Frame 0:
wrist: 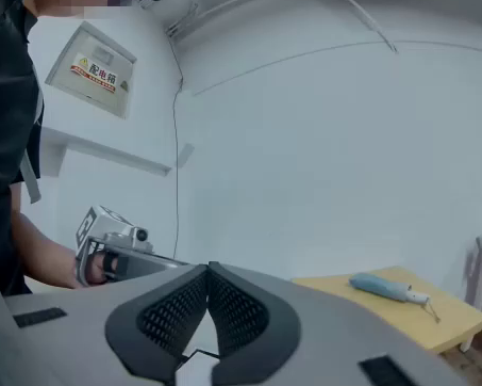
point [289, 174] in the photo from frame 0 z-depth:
93.0 cm
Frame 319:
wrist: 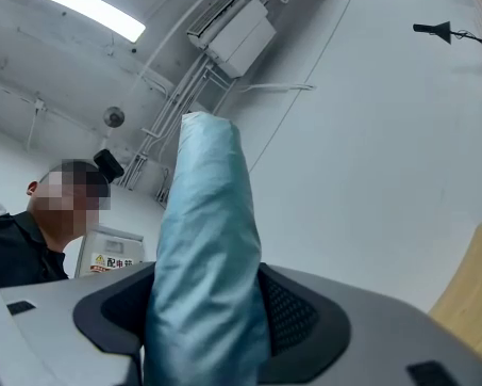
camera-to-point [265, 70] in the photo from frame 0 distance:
102.5 cm
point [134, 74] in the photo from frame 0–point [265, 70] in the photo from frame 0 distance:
92.7 cm
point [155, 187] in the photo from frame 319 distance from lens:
186.6 cm
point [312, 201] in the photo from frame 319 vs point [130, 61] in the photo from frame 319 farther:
point [130, 61] in the photo from frame 319
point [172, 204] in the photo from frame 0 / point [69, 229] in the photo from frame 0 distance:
66.7 cm
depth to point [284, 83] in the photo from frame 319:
135.2 cm
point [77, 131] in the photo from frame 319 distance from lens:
111.5 cm
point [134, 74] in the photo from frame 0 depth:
77.3 cm
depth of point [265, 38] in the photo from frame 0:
103.9 cm
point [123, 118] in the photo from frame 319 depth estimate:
115.6 cm
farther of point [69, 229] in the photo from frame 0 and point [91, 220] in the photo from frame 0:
point [69, 229] in the photo from frame 0
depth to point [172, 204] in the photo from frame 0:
105.7 cm
